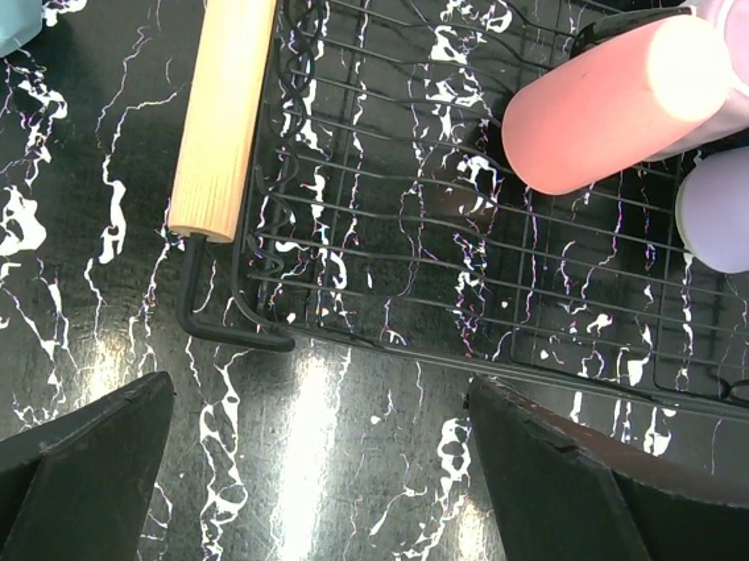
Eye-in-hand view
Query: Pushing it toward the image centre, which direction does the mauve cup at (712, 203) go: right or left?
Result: Left
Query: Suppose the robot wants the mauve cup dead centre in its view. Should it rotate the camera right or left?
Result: Right
